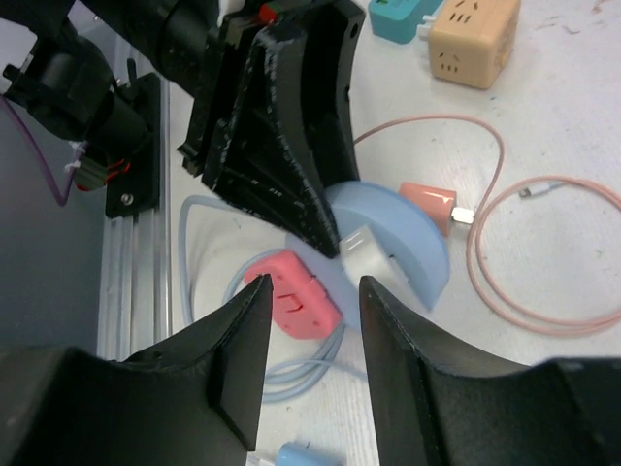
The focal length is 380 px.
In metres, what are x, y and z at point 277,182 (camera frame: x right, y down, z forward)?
(-0.021, -0.030, 0.202)

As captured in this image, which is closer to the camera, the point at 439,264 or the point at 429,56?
the point at 439,264

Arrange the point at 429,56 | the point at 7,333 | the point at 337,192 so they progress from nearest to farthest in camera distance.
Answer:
1. the point at 337,192
2. the point at 429,56
3. the point at 7,333

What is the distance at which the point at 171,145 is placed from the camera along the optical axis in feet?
1.513

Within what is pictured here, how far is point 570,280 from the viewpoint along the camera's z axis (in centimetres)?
27.7

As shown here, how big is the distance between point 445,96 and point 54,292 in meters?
0.482

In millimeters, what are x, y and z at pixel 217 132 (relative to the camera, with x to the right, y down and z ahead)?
(-48, -51, 181)

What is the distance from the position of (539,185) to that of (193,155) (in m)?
0.261

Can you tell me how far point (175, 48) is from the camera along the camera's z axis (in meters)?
0.182

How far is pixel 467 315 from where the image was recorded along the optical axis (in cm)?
29.3

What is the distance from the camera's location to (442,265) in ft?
0.688

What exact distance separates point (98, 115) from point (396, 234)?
357mm

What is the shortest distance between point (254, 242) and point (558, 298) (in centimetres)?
26.2

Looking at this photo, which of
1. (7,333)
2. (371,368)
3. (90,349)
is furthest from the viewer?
(7,333)

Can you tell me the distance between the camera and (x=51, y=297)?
44.5 cm

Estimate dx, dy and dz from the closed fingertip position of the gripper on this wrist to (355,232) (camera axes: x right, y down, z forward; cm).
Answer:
(2.1, -2.1, 5.0)

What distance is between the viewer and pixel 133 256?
418 millimetres

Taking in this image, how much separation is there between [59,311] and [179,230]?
0.575 ft

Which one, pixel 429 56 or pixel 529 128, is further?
pixel 429 56

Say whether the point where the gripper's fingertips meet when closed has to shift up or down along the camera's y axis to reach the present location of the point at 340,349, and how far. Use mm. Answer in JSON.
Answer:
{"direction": "down", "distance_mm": 73}

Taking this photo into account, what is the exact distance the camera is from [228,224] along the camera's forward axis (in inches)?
15.52

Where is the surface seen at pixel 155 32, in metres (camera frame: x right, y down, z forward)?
(-0.078, -0.100, 0.182)

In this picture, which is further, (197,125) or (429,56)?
(429,56)

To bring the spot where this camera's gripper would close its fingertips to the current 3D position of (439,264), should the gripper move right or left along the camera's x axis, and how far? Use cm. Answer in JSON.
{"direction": "right", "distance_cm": 6.7}

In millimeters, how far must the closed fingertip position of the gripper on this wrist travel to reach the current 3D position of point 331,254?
68

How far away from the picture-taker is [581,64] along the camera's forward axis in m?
0.324

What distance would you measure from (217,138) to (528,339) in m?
0.251
